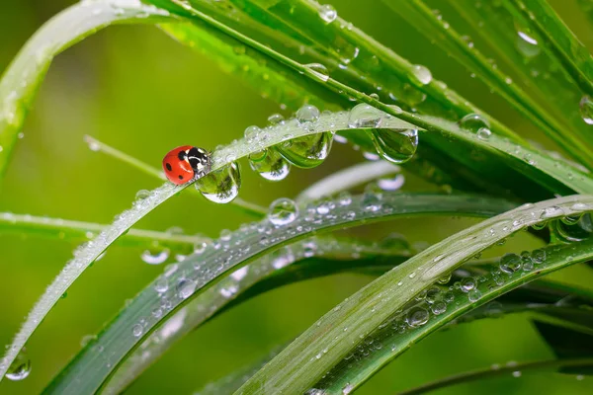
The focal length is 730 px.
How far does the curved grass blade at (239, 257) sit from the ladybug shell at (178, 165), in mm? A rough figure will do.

15 mm

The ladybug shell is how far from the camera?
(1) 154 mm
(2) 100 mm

2

